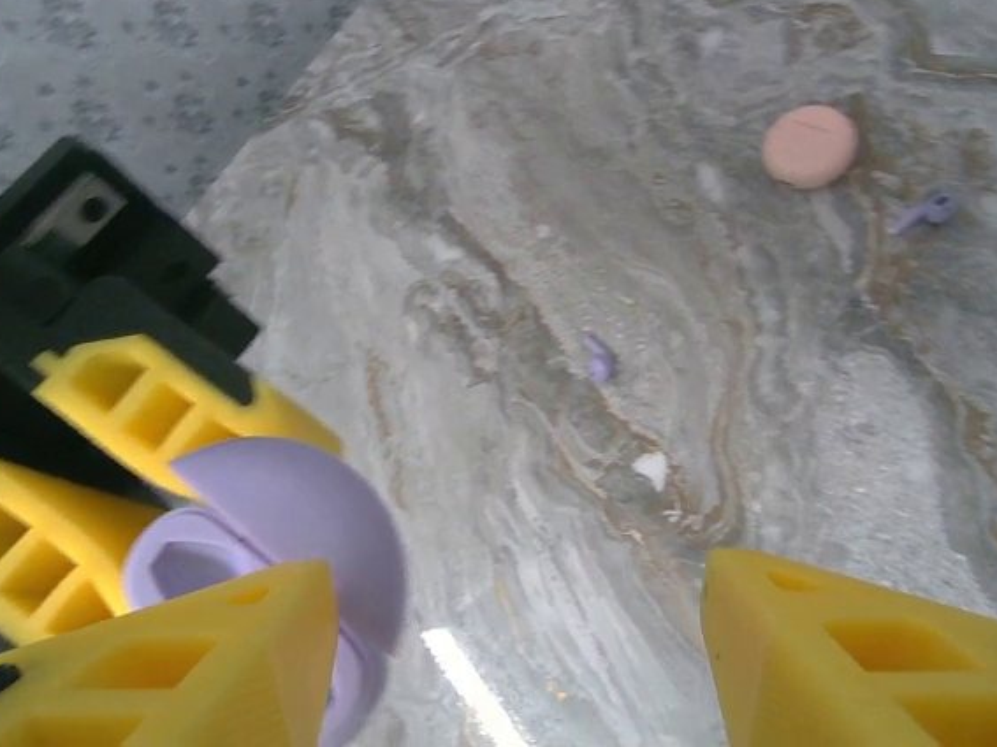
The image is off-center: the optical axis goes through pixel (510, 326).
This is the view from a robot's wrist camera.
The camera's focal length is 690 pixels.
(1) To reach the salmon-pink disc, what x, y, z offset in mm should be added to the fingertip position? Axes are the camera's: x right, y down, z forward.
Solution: (167, -138, 288)
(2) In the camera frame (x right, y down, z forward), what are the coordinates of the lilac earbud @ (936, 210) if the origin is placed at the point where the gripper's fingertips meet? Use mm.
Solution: (218, -95, 257)
